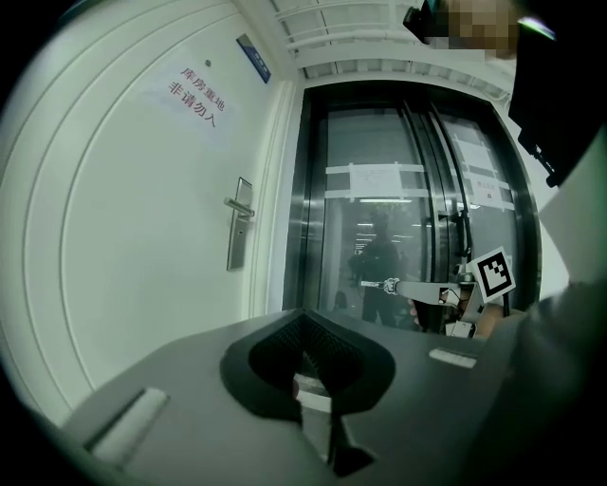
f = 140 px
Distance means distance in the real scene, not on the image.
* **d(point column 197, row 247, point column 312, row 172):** 83 cm.
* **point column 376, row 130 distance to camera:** 84 cm.
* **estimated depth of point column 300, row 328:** 9 cm.
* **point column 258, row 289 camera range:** 54 cm.
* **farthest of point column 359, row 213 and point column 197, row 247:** Point column 359, row 213.
